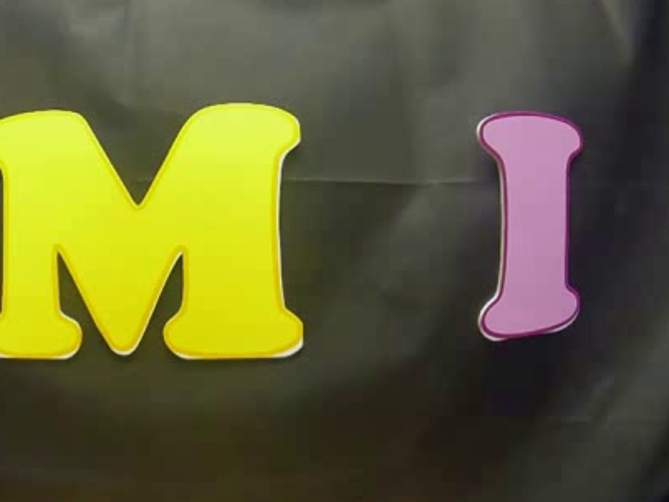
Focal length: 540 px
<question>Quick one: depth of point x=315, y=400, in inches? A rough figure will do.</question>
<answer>23 in.</answer>
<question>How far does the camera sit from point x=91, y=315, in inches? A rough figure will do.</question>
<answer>21 in.</answer>
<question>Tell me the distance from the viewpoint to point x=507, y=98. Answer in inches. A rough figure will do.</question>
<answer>25 in.</answer>
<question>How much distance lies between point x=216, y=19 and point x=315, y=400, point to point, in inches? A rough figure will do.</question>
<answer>21 in.</answer>
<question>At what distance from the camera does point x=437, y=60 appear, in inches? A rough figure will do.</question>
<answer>25 in.</answer>
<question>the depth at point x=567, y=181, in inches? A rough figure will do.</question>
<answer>26 in.</answer>
